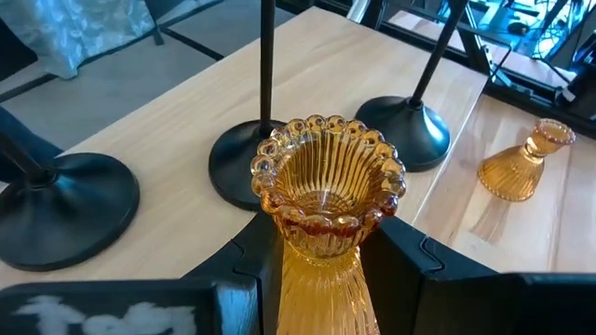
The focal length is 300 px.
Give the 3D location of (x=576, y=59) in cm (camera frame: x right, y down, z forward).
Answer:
(42.8, -16.1, 45.5)

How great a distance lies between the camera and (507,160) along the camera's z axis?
0.367 metres

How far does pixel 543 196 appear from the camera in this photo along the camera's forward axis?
379 millimetres

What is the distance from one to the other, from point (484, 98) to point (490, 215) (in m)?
0.239

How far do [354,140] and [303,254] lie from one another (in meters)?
0.038

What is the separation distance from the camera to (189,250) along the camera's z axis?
155 mm

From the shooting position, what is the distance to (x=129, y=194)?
0.540ft

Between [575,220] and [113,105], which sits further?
[113,105]

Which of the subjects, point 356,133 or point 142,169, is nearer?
point 356,133

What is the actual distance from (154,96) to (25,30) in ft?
2.298

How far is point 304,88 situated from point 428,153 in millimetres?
108

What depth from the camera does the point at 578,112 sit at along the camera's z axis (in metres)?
0.448

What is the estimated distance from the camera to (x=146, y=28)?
2.014m

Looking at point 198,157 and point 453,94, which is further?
point 453,94

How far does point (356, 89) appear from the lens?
0.817 feet

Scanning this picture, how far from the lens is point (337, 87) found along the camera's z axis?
0.817ft

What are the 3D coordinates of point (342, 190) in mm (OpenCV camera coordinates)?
(16, 8, 101)

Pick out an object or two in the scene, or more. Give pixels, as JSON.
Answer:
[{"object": "ribbed amber glass candle holder", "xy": [325, 201]}]
